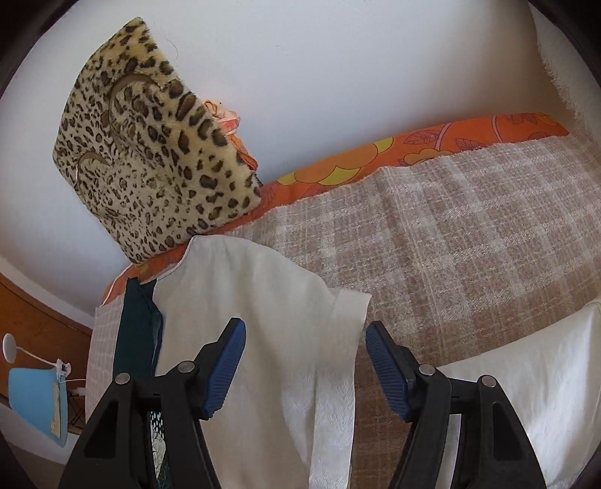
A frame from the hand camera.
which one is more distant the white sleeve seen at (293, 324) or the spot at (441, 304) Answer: The white sleeve seen at (293, 324), it's more distant.
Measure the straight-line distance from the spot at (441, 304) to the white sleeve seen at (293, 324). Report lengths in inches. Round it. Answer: Just about 4 in.
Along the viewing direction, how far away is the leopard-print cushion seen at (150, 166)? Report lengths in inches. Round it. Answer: That's 10 in.
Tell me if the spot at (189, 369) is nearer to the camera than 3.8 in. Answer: Yep.
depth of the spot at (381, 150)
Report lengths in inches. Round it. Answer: Depth: 9 in.
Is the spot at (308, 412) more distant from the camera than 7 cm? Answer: Yep.
